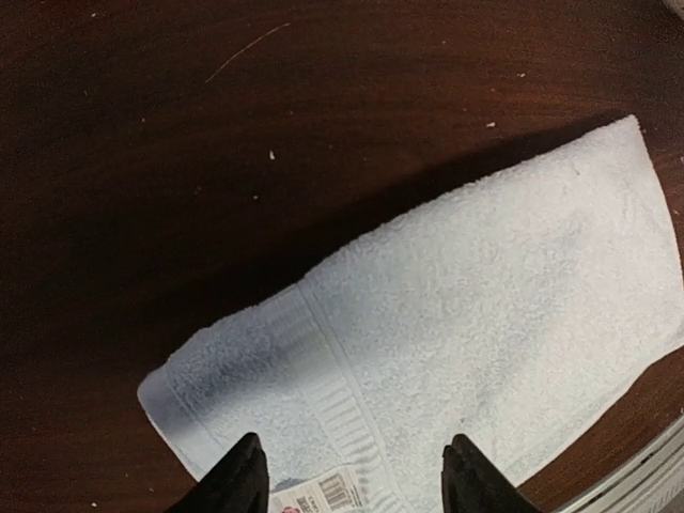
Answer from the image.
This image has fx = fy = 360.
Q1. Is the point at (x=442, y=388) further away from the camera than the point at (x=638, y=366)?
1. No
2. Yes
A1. 1

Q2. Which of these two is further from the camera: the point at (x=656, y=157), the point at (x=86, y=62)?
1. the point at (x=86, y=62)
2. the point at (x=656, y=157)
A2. 2

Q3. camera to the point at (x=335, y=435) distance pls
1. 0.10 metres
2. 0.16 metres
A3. 2

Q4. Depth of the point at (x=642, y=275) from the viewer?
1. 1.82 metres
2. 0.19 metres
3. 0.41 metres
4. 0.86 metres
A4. 2

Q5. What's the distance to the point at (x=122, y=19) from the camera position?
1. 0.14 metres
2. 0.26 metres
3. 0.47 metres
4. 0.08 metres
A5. 1

